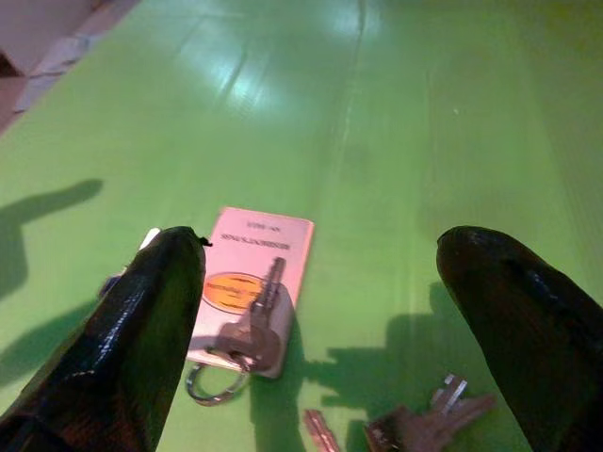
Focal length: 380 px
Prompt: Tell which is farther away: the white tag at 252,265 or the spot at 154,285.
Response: white tag at 252,265

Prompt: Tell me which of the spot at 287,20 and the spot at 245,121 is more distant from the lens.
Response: spot at 287,20

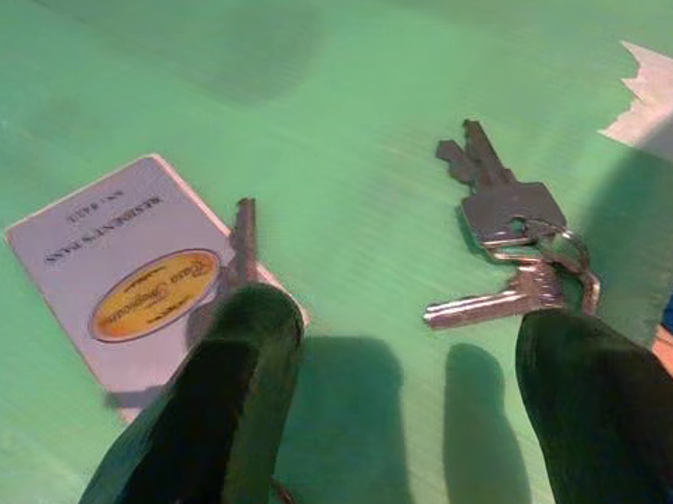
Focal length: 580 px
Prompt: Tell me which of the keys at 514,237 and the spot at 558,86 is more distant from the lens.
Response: spot at 558,86

